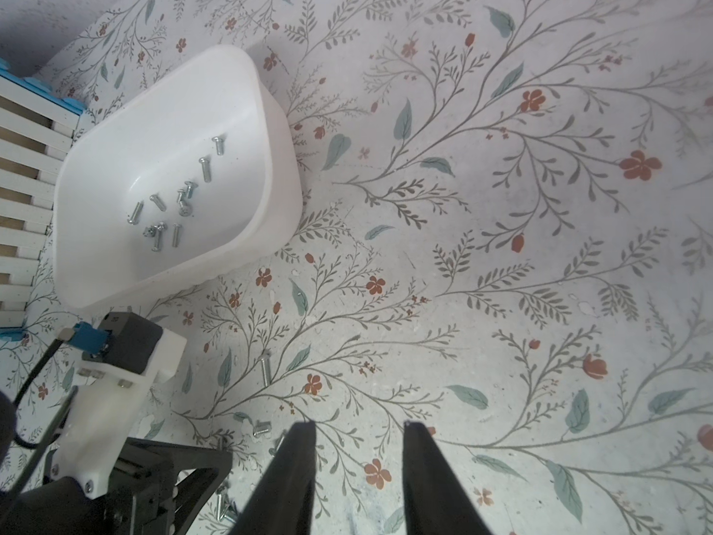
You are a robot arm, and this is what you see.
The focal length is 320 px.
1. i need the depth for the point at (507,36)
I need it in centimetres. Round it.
23 cm.
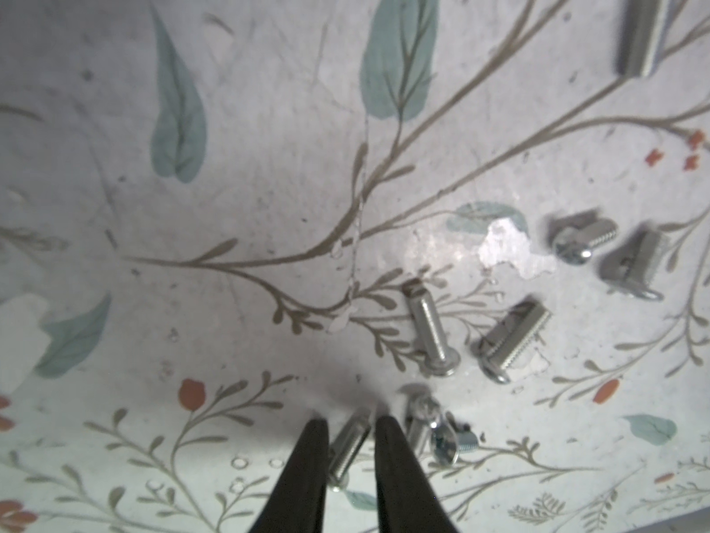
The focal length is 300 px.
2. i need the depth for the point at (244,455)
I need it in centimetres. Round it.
10 cm.
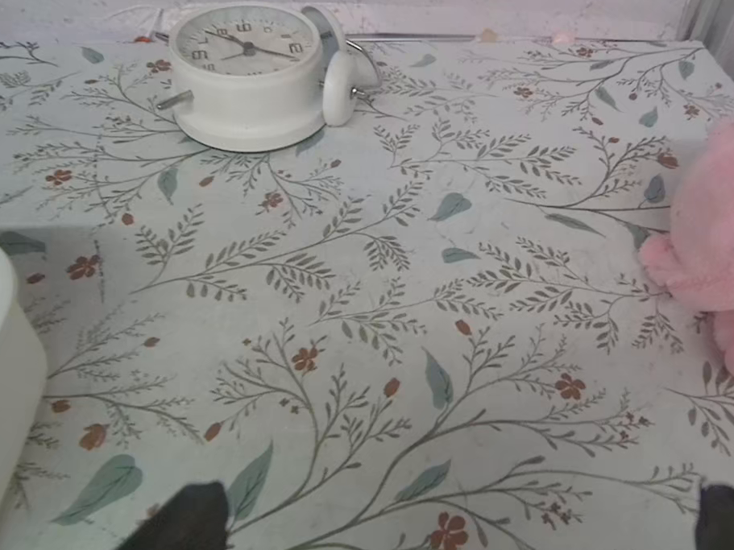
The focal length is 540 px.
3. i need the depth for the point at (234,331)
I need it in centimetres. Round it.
31 cm.
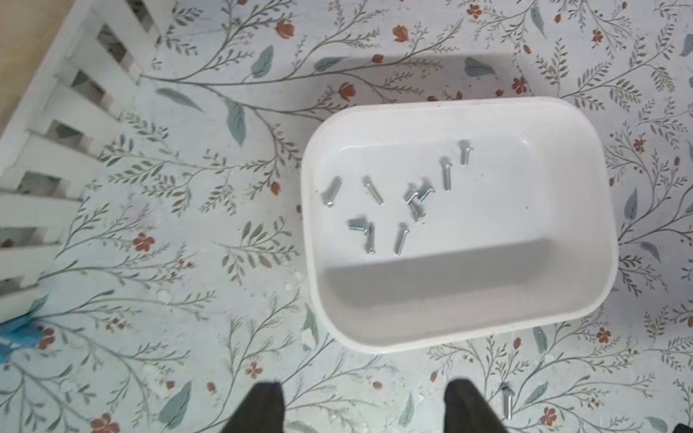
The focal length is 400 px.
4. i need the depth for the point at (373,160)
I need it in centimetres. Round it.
34 cm.
